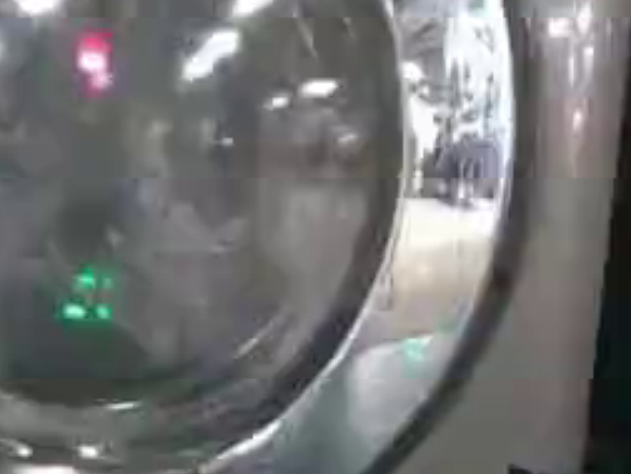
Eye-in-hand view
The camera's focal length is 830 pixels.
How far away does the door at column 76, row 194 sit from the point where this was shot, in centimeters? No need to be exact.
56

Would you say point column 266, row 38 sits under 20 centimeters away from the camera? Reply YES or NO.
NO

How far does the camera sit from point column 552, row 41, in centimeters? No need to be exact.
54

